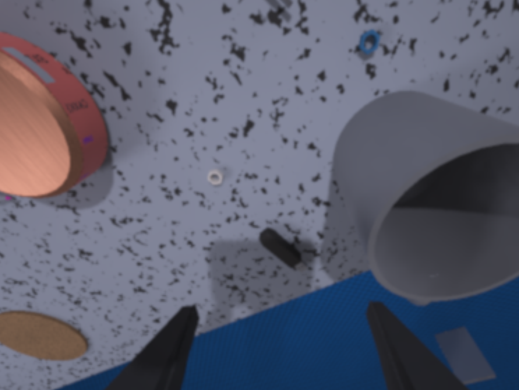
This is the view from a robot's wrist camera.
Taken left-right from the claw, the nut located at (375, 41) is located 0.05 metres right.
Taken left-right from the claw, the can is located 0.14 metres left.
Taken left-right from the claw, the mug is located 0.11 metres right.
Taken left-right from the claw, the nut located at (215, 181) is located 0.05 metres left.
